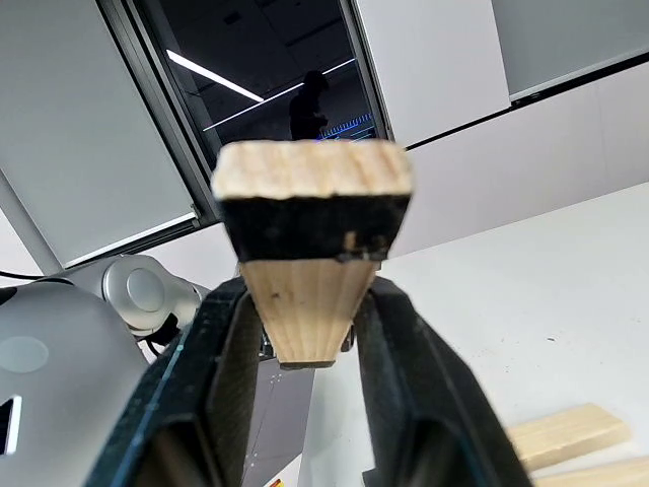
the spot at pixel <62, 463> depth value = 176 millimeters
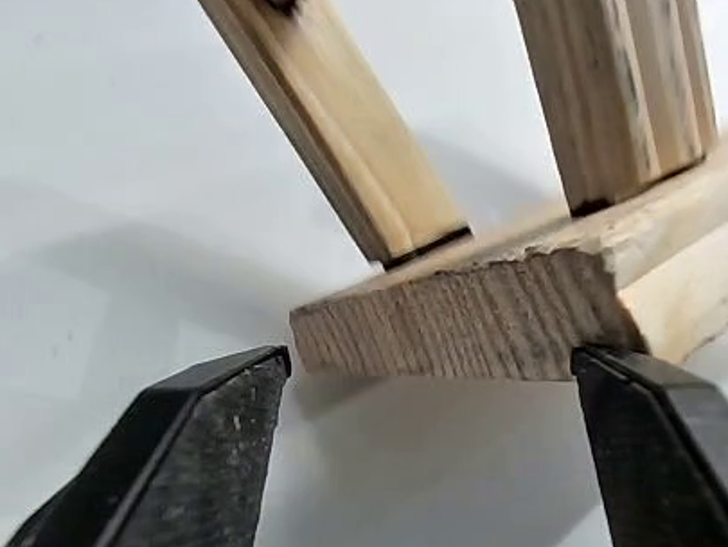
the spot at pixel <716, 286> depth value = 91 millimeters
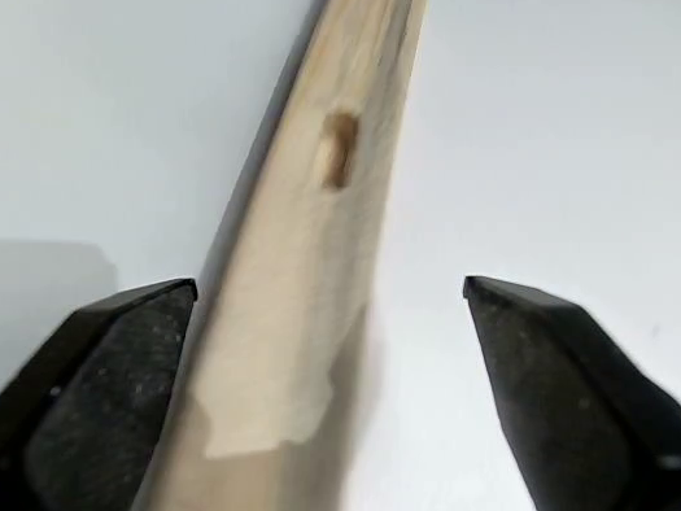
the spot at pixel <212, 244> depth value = 130 millimeters
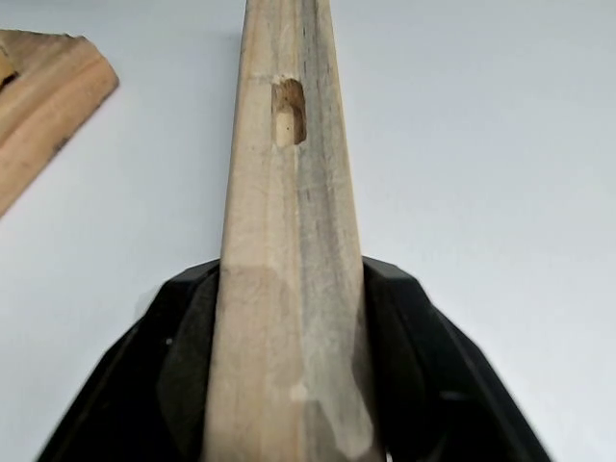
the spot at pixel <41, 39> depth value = 148 millimeters
